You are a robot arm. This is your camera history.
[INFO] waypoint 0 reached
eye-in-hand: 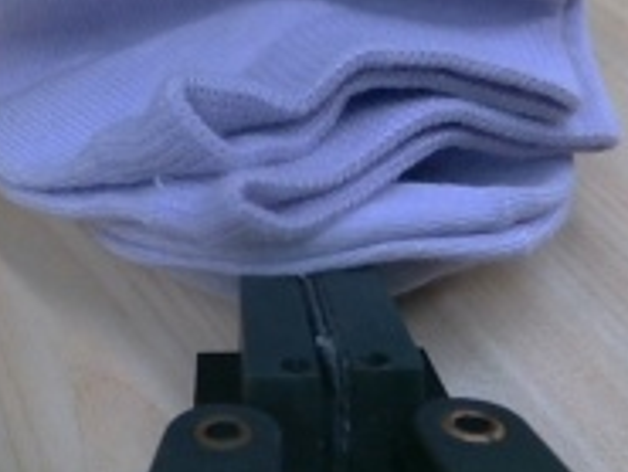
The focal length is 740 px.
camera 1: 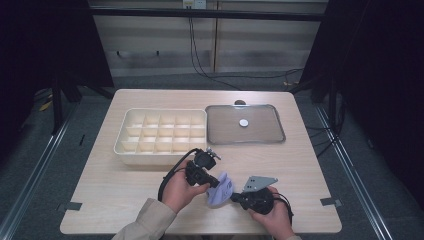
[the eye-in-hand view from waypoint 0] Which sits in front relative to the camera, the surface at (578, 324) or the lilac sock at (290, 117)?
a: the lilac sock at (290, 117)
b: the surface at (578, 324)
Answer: a
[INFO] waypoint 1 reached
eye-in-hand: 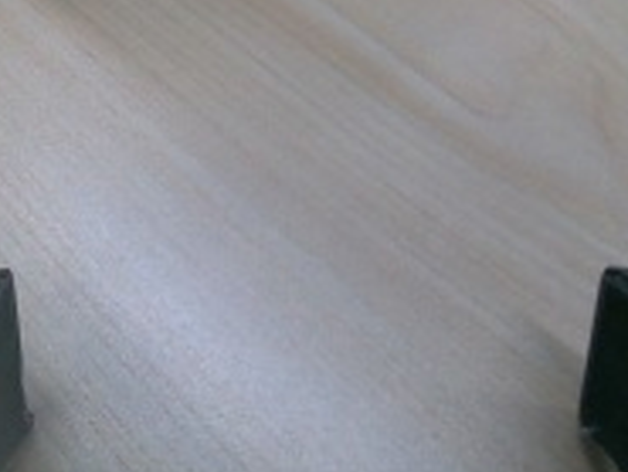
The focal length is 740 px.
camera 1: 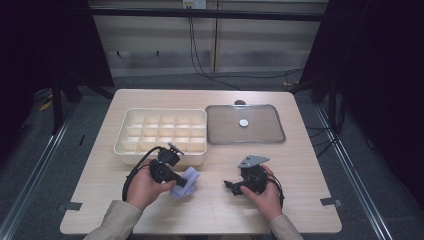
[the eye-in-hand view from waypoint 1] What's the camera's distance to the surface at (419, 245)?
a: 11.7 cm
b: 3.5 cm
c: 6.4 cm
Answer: a
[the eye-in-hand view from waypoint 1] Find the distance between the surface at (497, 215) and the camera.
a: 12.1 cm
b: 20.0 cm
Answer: a
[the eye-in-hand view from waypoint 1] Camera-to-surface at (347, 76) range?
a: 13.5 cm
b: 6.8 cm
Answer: a
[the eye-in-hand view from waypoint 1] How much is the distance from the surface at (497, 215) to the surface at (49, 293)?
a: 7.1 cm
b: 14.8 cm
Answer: a
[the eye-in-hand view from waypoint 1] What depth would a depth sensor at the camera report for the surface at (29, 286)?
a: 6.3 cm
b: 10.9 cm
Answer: b
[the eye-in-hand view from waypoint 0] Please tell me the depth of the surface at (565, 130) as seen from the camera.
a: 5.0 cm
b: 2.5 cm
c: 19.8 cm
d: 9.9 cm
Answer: d
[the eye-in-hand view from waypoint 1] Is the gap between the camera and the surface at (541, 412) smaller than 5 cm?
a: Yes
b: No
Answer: b
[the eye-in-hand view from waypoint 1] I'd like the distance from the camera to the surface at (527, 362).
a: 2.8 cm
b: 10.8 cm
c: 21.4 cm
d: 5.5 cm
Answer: b
